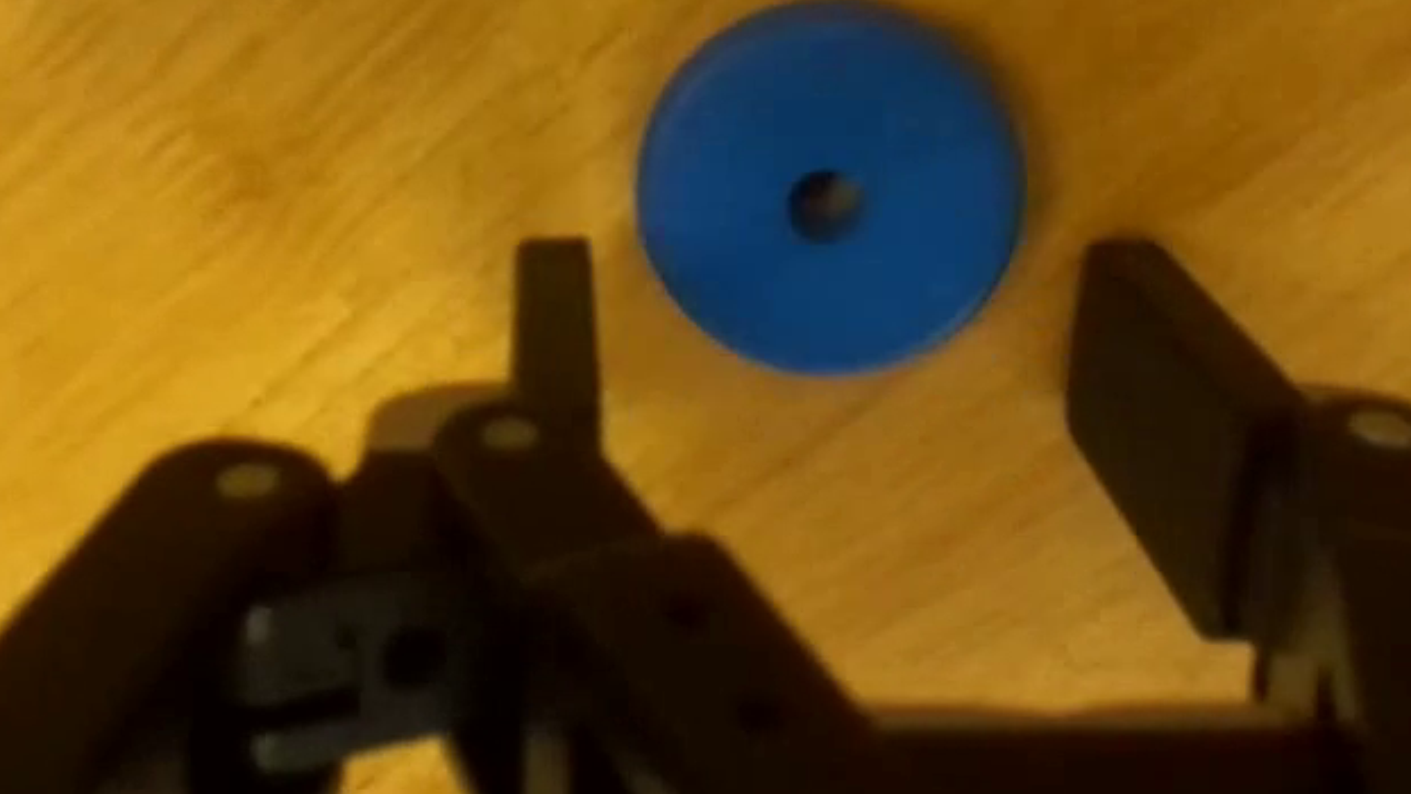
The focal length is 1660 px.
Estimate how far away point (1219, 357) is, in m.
0.141
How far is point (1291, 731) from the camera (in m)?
0.097
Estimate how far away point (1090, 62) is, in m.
0.167
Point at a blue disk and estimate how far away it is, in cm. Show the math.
Position in the image: (833, 146)
Opposite edges: (638, 186), (1021, 186)
Apparent size = 1021 - 638 = 383 px
Real size ≈ 3.8 cm
Distance from the camera = focal length · real size / apparent size = 1660 · 3.8 / 383 = 16.5 cm
